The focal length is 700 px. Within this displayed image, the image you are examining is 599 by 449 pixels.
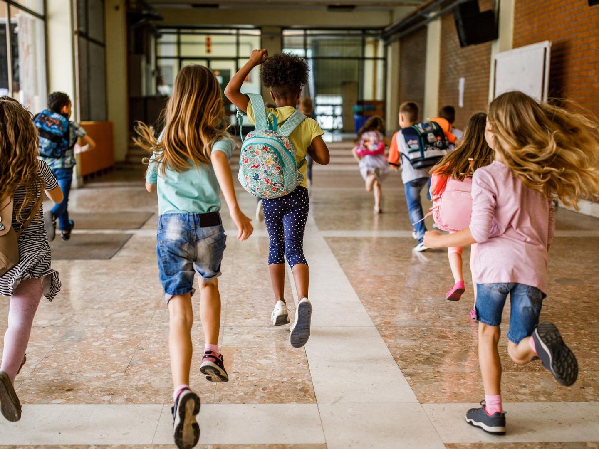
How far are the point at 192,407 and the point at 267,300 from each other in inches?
92.2

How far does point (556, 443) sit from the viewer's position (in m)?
2.71

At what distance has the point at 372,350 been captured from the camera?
3.78 metres

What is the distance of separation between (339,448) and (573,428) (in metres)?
0.97

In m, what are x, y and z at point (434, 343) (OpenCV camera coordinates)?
(0.75, 0.67, 3.93)

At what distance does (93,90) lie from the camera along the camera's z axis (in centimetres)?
1510

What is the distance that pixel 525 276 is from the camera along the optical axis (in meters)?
2.64

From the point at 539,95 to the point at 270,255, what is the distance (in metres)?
7.18

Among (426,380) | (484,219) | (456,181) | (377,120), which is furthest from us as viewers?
(377,120)

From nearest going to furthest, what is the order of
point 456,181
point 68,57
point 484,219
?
point 484,219 < point 456,181 < point 68,57

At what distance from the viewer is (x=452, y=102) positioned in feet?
51.4

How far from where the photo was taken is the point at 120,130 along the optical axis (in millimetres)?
16791

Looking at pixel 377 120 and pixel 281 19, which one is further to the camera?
pixel 281 19

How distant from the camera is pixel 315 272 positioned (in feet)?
18.8

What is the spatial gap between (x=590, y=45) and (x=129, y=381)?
785 cm

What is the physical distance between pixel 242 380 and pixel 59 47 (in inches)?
419

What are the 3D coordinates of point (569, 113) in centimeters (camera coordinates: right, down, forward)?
(108, -45, 283)

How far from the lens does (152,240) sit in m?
7.14

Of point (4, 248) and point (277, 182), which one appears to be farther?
point (277, 182)

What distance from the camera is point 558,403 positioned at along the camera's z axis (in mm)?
3093

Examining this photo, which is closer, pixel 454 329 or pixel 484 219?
pixel 484 219

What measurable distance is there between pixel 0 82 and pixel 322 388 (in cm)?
866

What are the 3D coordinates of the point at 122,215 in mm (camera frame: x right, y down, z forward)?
(-2274, -121, 8932)
